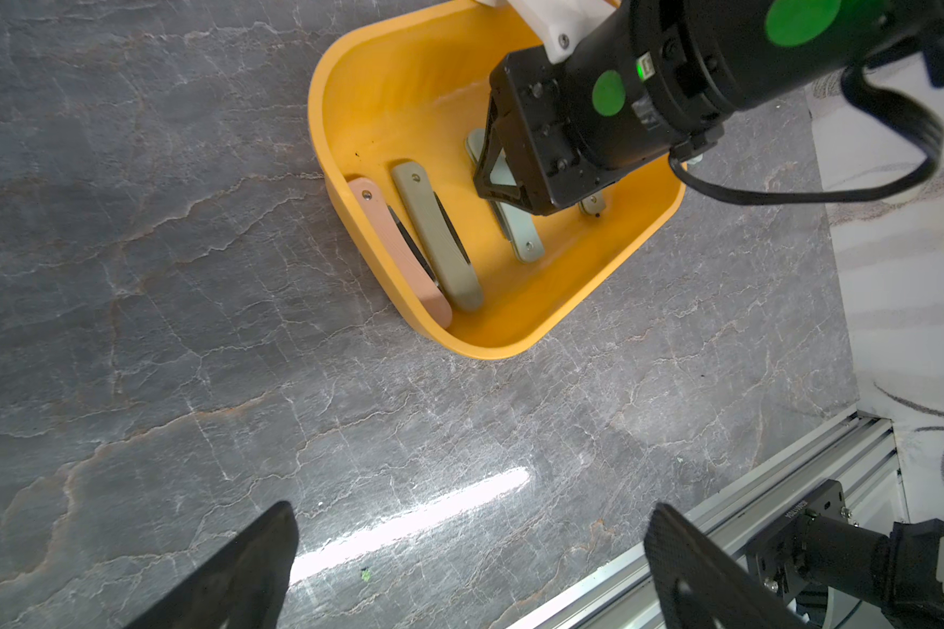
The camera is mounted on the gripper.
<question>In the eye-in-hand camera, how far vertically is the pale knife located at column 523, row 235 from the gripper's approach line (centimetres)? Return JSON. Positive means up.</question>
<answer>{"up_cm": 1.8}</answer>
<question>How close are the fingertips to the olive knife located at column 438, row 239, distance-wise (centimetres)? Return JSON.</question>
<answer>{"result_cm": 17.0}</answer>
<question>What's the horizontal offset of the pale knife located at column 523, row 235 from the tool tip in this view (centimetres)? Return JSON. Positive means right.</question>
<answer>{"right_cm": 4.4}</answer>
<question>How much farther forward along the gripper's axis is the pale knife located at column 523, row 235 than the fingertips (centimetres)? Return JSON.</question>
<answer>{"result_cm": 20.5}</answer>
